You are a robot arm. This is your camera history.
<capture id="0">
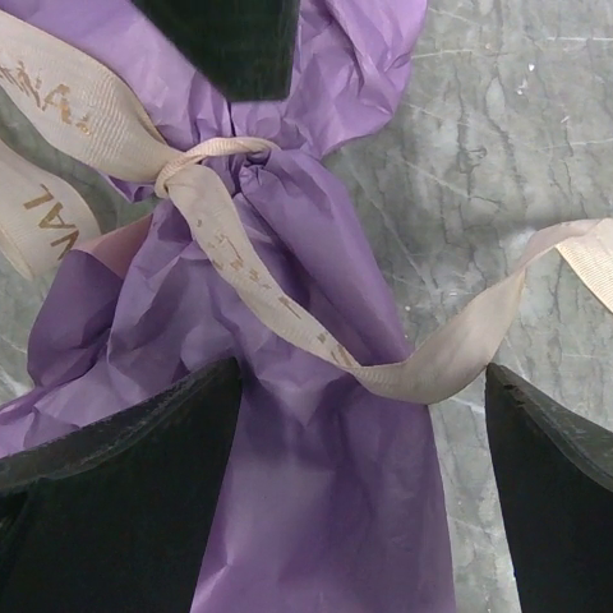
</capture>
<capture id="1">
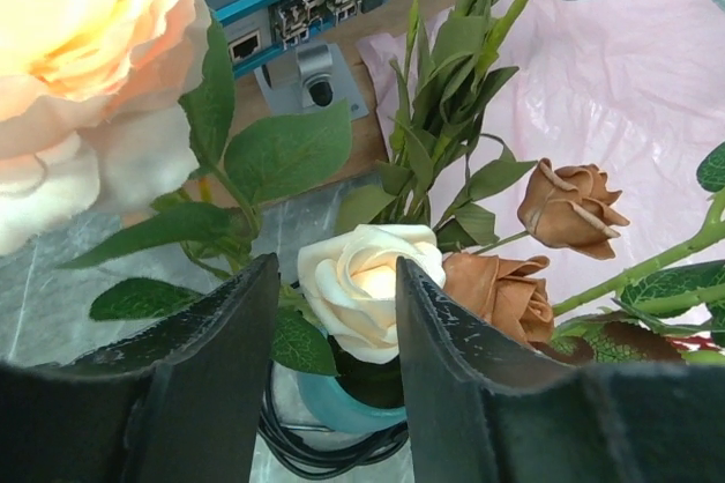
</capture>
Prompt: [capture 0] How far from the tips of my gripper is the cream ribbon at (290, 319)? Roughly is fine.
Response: Approx. 0.03 metres.

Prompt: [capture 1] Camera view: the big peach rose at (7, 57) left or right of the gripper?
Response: Left.

